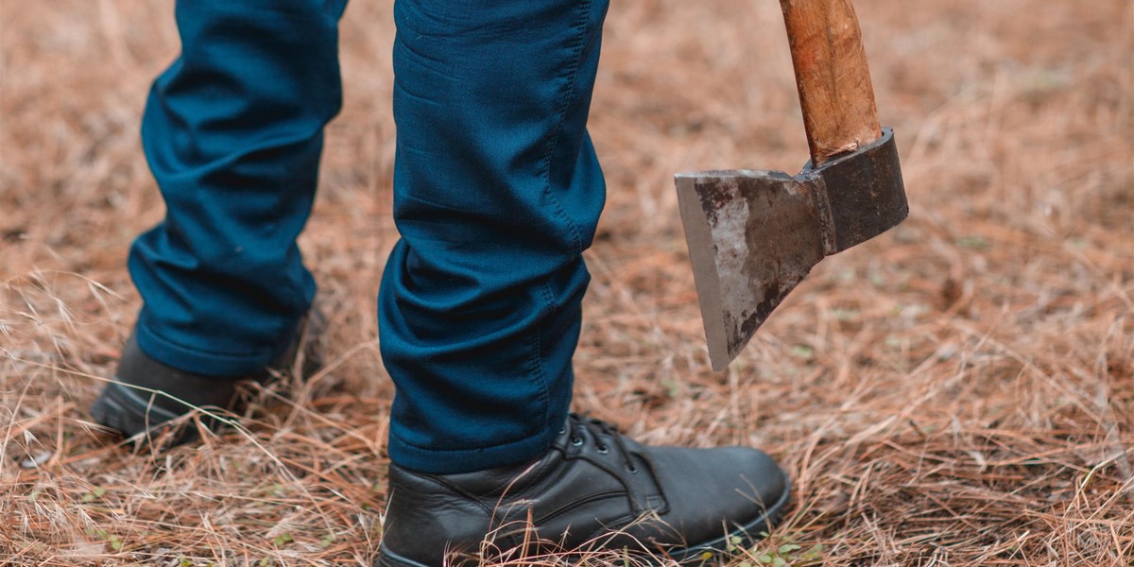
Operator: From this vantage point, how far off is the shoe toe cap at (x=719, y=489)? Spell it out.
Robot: One hundred eleven centimetres
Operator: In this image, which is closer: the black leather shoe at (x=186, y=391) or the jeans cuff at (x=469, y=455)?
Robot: The jeans cuff
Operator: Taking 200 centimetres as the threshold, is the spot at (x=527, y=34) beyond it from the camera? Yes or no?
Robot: No
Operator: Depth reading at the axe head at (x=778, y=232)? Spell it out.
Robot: Ninety-seven centimetres
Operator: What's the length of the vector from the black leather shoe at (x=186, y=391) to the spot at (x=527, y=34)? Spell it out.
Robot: Forty-six centimetres
